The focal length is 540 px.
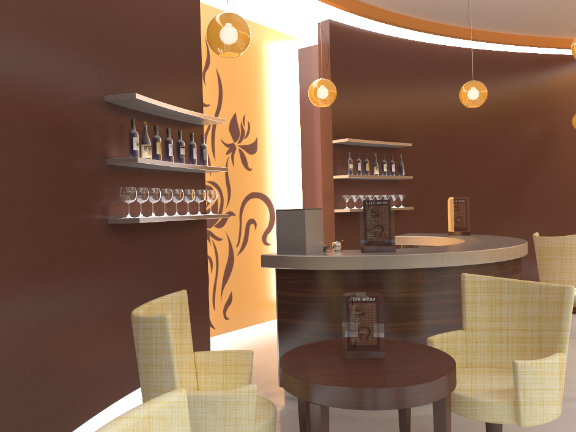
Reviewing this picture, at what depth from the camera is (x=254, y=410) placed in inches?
93.7

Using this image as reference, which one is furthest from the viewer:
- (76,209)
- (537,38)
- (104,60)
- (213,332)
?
(537,38)

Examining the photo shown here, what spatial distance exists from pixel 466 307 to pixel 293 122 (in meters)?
4.61

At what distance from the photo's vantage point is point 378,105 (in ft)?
24.2

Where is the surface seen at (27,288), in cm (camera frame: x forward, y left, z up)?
(296, 142, -39)

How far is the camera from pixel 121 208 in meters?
4.00

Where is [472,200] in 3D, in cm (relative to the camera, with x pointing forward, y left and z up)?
(827, -281, 23)

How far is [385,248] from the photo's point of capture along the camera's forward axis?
405 centimetres

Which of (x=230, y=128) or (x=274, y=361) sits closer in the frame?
(x=274, y=361)

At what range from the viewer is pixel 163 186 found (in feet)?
14.9

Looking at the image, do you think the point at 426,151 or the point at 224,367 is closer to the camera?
the point at 224,367

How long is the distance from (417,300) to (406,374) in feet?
4.75

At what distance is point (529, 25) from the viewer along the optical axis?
787 cm

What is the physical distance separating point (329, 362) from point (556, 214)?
7.36 meters

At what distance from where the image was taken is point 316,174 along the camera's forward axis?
791 cm

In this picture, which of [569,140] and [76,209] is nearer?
[76,209]

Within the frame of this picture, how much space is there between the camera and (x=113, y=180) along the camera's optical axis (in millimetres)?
3900

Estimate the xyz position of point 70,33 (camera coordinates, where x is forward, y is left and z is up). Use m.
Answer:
(3.44, 1.39, 1.16)

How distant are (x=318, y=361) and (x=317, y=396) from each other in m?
0.34

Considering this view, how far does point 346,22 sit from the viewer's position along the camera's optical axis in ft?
23.5

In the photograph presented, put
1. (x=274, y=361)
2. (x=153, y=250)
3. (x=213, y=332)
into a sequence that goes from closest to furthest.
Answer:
1. (x=153, y=250)
2. (x=274, y=361)
3. (x=213, y=332)

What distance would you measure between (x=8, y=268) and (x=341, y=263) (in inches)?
82.5

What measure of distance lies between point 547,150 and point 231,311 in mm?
5780
